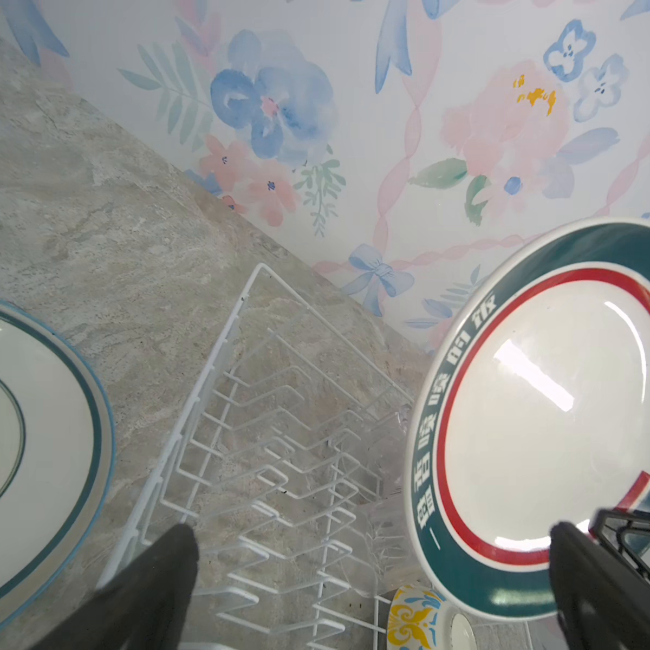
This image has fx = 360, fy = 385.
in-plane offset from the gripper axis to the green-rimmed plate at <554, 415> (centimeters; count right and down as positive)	10.3, 4.1
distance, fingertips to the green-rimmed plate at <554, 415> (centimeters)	14.9
